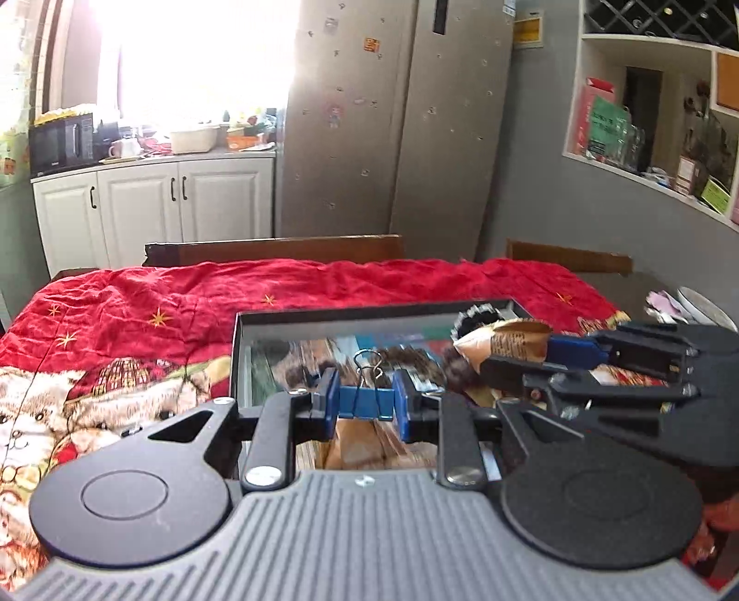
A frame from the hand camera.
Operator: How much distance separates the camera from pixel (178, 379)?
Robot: The distance from the camera to pixel (178, 379) is 27.4 centimetres.
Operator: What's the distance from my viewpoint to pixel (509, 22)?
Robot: From where the picture was taken, pixel (509, 22) is about 105.5 centimetres away.
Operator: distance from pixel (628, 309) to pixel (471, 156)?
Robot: From pixel (628, 309) to pixel (471, 156) it is 102.1 centimetres.
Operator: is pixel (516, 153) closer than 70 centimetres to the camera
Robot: no
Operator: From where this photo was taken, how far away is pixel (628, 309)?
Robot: Along the camera's viewing axis, pixel (628, 309) is 53.6 centimetres out.
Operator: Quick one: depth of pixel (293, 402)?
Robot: The depth of pixel (293, 402) is 9.8 centimetres.
